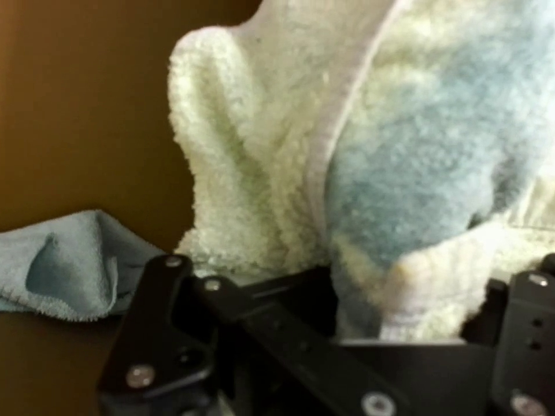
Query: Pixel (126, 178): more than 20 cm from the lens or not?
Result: Yes
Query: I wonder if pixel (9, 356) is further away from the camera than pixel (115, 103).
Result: No
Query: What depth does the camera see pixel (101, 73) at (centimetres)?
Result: 34.5 cm
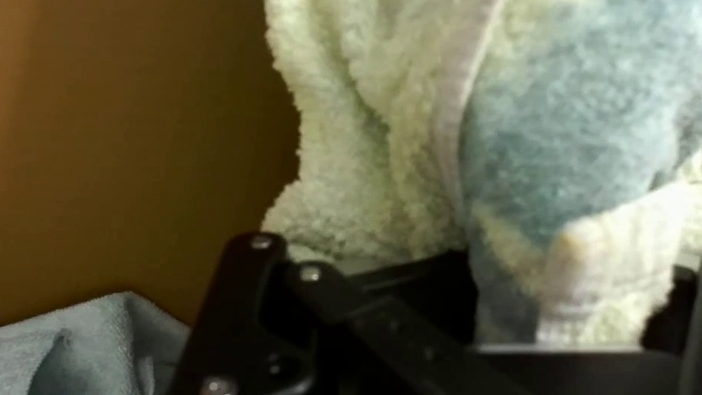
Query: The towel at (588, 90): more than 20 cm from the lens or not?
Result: No
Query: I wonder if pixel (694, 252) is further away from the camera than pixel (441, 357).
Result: Yes
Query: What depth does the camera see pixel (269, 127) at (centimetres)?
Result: 36.8 cm
